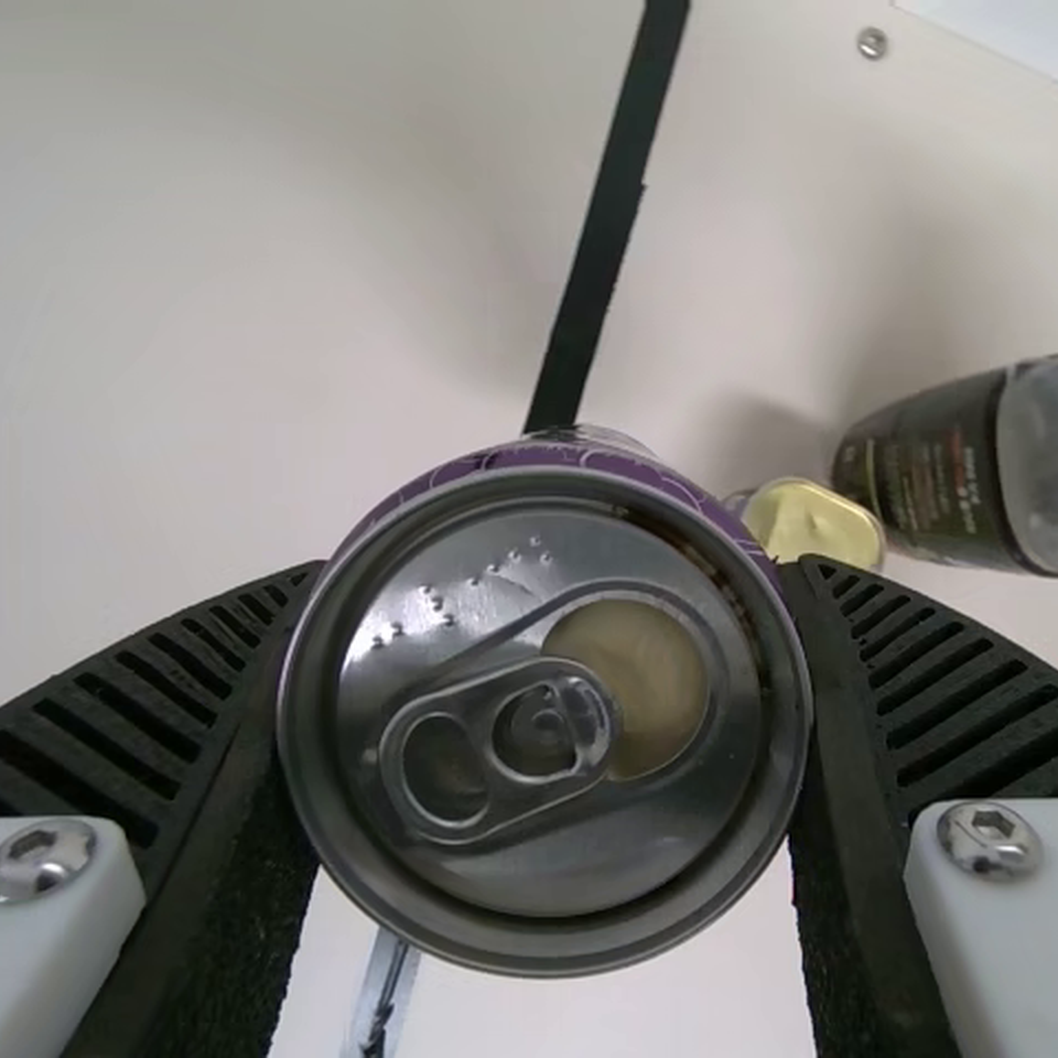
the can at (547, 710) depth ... 4 in
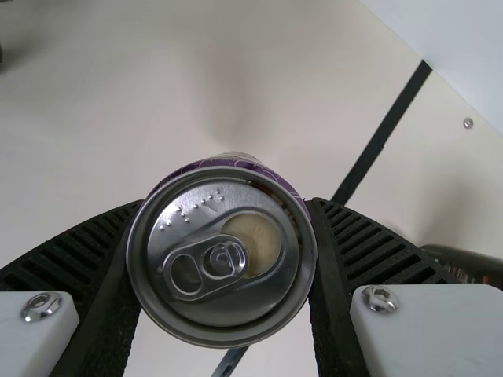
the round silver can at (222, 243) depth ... 3 in
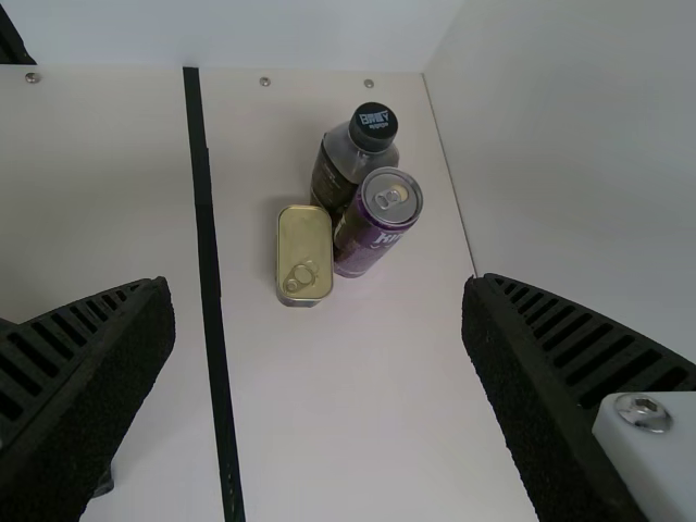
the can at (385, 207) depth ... 14 in
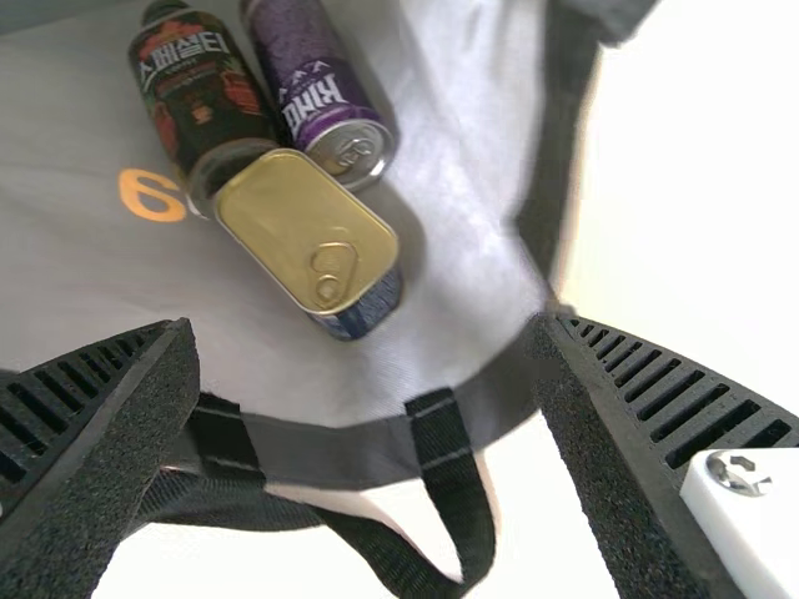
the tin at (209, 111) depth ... 10 in
